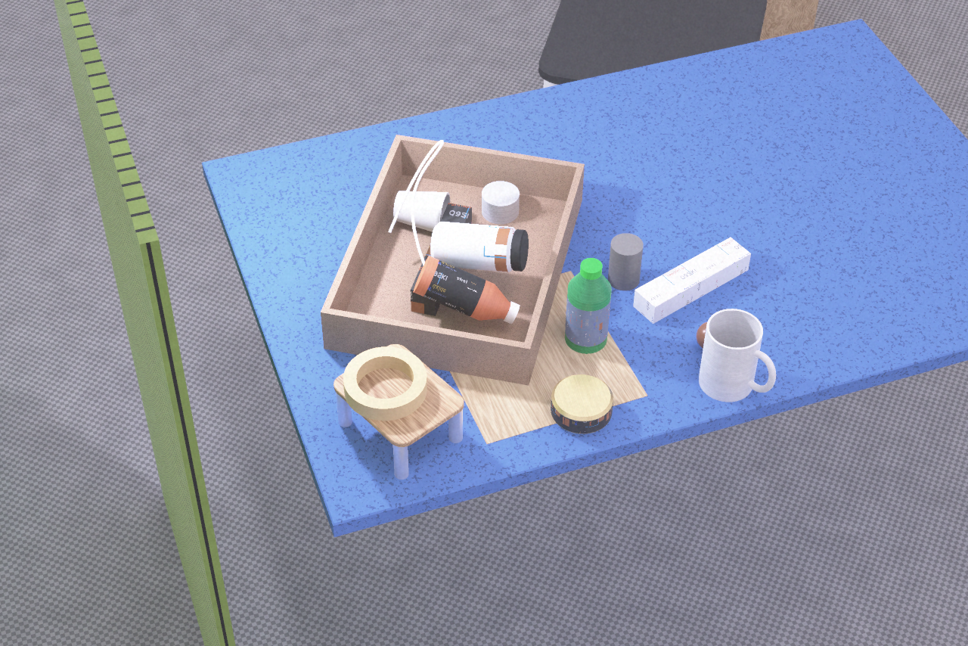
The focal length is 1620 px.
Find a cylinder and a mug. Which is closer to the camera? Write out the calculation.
Cylinder: at (500, 202), depth ≈ 247.3 cm
Mug: at (733, 356), depth ≈ 218.3 cm
Compare the depths: 218.3 < 247.3
Answer: mug
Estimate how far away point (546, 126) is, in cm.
266.5
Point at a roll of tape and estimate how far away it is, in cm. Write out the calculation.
Position in the image: (390, 405)
Edges: (343, 383), (426, 383)
Size in the image = 426 − 343 = 83 px
Actual size ≈ 11.0 cm
Distance from the camera = focal length × actual size ÷ size in the image = 1620 × 11.0 ÷ 83 = 214.7 cm
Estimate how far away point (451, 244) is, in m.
2.311
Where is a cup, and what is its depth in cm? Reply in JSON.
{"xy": [423, 208], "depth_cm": 243.7}
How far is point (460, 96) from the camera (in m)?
4.036
